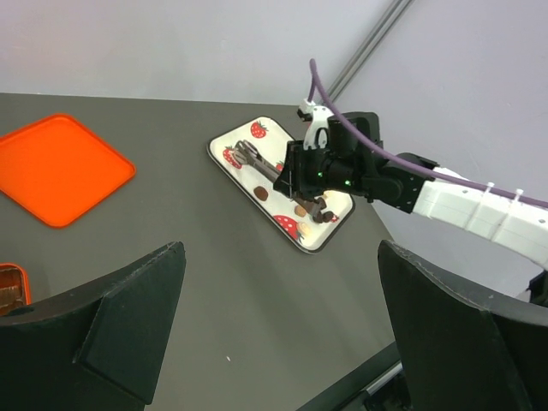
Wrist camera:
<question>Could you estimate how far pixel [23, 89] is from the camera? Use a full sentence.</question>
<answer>The depth of pixel [23, 89] is 61.3 cm.</answer>
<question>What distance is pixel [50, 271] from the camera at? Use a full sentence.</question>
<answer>From the look of it, pixel [50, 271] is 48.3 cm from the camera.</answer>
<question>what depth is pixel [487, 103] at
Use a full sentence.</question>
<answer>Pixel [487, 103] is at a depth of 72.8 cm.</answer>
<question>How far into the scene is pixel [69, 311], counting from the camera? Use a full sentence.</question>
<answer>The camera's distance to pixel [69, 311] comes out to 7.4 cm.</answer>
